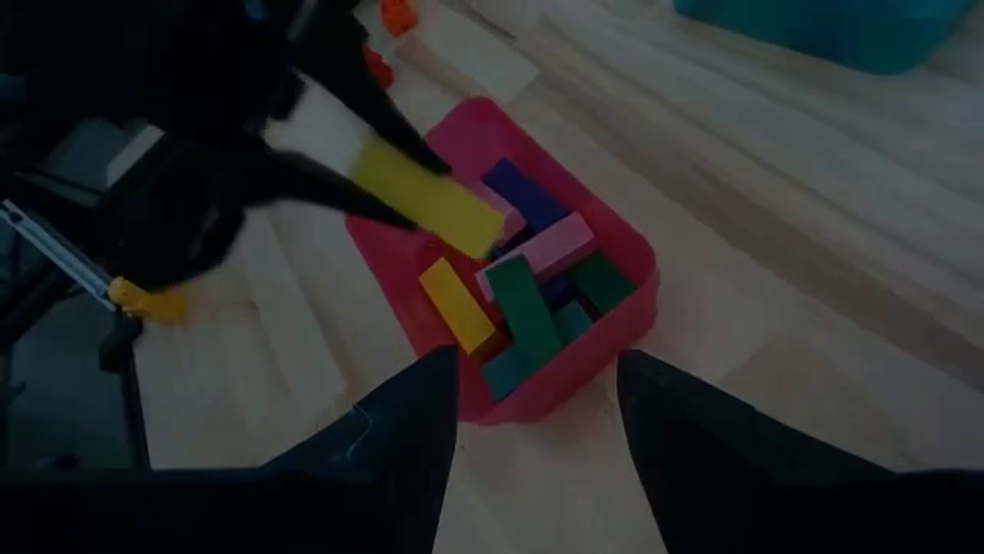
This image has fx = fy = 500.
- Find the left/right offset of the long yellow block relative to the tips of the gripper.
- Left by 4.2 centimeters.
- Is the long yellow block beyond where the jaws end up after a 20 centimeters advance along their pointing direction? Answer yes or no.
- No.
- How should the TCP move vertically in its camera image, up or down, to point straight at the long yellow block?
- Up.
